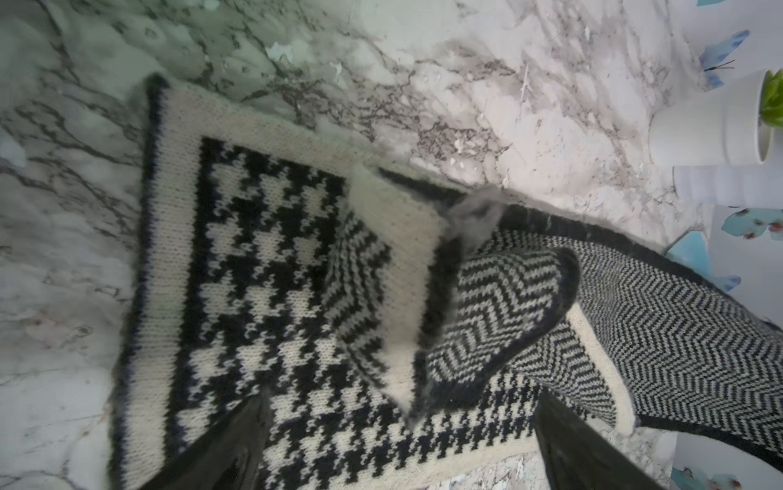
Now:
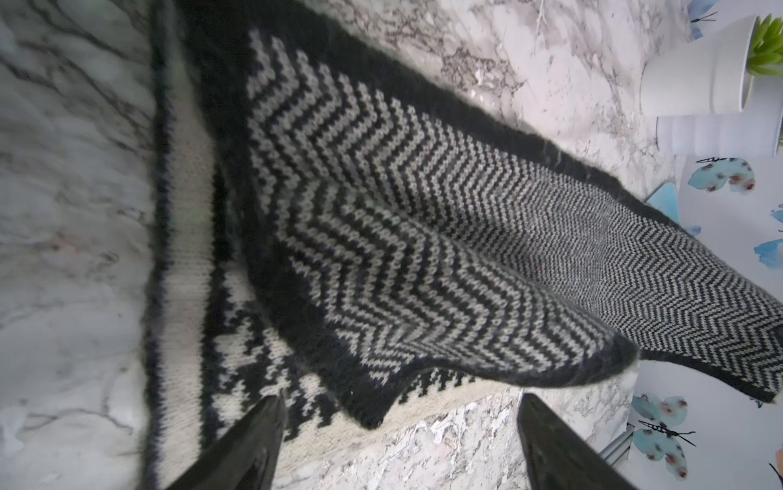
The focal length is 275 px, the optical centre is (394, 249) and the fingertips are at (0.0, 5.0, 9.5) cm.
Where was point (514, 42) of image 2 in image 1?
[497, 111]
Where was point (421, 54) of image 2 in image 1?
[396, 131]
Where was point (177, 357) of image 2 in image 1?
[142, 430]
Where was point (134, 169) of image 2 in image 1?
[114, 252]
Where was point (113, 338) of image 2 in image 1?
[79, 404]
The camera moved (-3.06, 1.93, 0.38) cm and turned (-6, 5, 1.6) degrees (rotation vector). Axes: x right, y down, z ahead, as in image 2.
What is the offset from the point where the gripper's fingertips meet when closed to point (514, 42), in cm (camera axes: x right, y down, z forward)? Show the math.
Same point in image 1: (497, 111)
Lens distortion: small
With the camera's turn undone = (497, 111) rotated by (6, -5, -1.6) degrees = (471, 75)
Shift in x = 471 - 514 = -43 px
Pixels from centre = 471 - 394 = 77 px
Depth = (focal length * move right - pixels from centre * move ahead) / shift = (275 * (-3.06) - 77 * 0.38) / (-43) = (-841.5 - 29.26) / (-43) = -870.76 / (-43) = 20.3 cm
Right of the camera ~ 8.9 cm
Down from the camera ~ -14.3 cm
From the fingertips = (right, down, depth) - fingertips = (8.9, -14.3, 20.3) - (0.0, 5.0, 9.5) = (8.9, -19.3, 10.8) cm
Between the fingers? no
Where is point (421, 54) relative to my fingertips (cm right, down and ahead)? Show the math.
Same point in image 1: (396, 131)
Lens distortion: small
With the camera's turn undone = (396, 131) rotated by (6, -5, -1.6) degrees = (367, 95)
Shift in x = 367 - 421 = -54 px
Pixels from centre = 367 - 394 = -27 px
Depth = (focal length * move right - pixels from centre * move ahead) / shift = (275 * (-3.06) - (-27) * 0.38) / (-54) = (-841.5 - (-10.26)) / (-54) = -831.24 / (-54) = 15.4 cm
Right of the camera ~ 1.5 cm
Down from the camera ~ -10.3 cm
From the fingertips = (right, down, depth) - fingertips = (1.5, -10.3, 15.4) - (0.0, 5.0, 9.5) = (1.5, -15.3, 5.9) cm
Between the fingers? no
